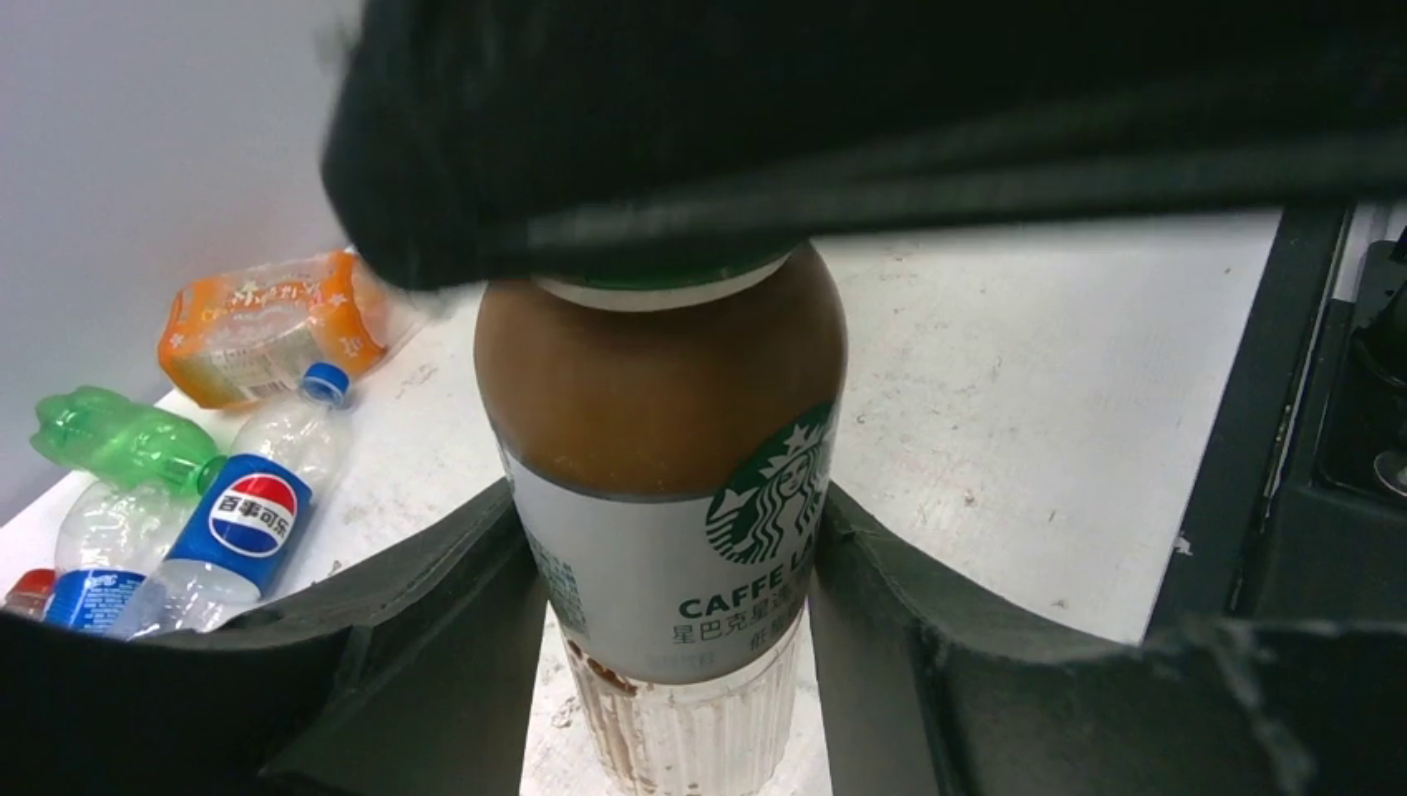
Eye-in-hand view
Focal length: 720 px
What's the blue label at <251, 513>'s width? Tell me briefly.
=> Close to 54mm.
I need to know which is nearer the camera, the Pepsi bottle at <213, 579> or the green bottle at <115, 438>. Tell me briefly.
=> The Pepsi bottle.
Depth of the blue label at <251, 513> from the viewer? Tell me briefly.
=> Its depth is about 432mm.
